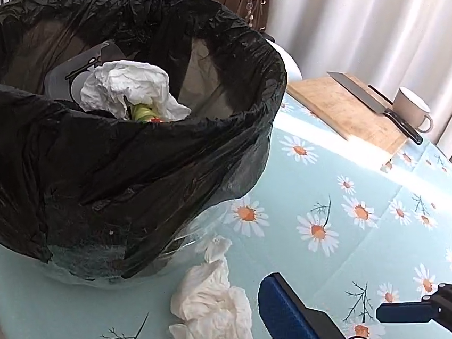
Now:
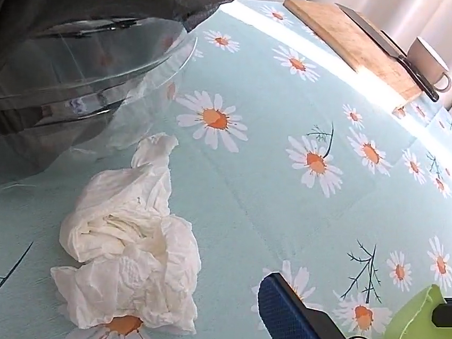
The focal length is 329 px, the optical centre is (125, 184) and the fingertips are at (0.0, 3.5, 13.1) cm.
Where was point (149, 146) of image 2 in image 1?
[213, 246]
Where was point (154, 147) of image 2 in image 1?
[217, 246]
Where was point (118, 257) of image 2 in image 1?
[209, 314]
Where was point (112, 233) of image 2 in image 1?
[201, 301]
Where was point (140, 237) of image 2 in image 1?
[216, 302]
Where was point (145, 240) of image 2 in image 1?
[221, 303]
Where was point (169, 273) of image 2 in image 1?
[238, 318]
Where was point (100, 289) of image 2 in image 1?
[203, 332]
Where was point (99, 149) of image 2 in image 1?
[188, 255]
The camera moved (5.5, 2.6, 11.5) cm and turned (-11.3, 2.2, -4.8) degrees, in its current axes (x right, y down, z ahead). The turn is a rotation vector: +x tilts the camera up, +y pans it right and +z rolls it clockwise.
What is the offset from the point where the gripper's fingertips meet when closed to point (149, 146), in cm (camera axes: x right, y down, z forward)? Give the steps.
In image 1: (213, 246)
Lens distortion: too large to triangulate
Depth ≈ 19.9 cm
Right of the camera = (x - centre x) * depth / focal length = (149 - 125) * 19.9 / 329 = 1.5 cm
Down from the camera = (y - centre y) * depth / focal length = (146 - 184) * 19.9 / 329 = -2.3 cm
Offset = (right, down, depth) - fingertips = (1.5, -2.3, 19.9) - (0.0, 3.5, 13.1) = (1.5, -5.8, 6.8) cm
Is that point where the fingertips would close? no
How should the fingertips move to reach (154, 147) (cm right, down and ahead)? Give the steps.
In image 1: (217, 246)
Lens distortion: too large to triangulate
Depth ≈ 19.9 cm
Right of the camera = (x - centre x) * depth / focal length = (154 - 125) * 19.9 / 329 = 1.8 cm
Down from the camera = (y - centre y) * depth / focal length = (147 - 184) * 19.9 / 329 = -2.2 cm
Offset = (right, down, depth) - fingertips = (1.8, -2.2, 19.9) - (0.0, 3.5, 13.1) = (1.8, -5.7, 6.8) cm
Is that point where the fingertips would close? no
